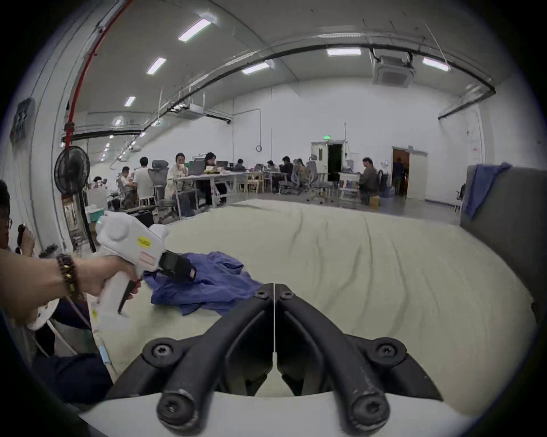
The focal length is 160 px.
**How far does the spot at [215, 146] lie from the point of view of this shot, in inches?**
351

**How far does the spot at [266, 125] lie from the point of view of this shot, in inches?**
283

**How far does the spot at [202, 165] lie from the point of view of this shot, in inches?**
87

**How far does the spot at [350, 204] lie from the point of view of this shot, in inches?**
146

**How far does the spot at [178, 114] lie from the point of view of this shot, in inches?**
194

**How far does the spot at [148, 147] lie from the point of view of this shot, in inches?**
269

